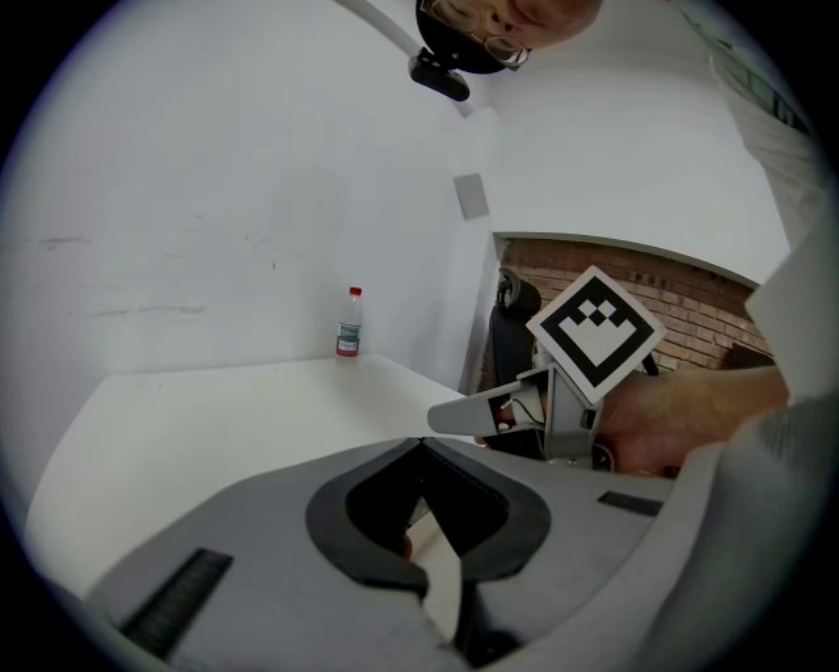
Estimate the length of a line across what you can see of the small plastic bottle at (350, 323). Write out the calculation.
Physical span ≈ 19.4 cm
Edge pixels: (346, 356), (355, 288)
Span in the image = sqrt((355 - 346)^2 + (356 - 288)^2) = 69 px
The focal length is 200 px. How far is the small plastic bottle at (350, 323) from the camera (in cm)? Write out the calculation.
Distance from the camera = focal length * physical span / span in the image = 200 * 19.4 / 69 = 56.2 cm
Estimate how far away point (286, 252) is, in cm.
44.8
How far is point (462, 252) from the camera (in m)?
1.07
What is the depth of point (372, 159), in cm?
54.8
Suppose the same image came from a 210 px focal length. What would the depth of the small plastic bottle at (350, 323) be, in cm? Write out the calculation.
Distance from the camera = focal length * physical span / span in the image = 210 * 19.4 / 69 = 59.0 cm
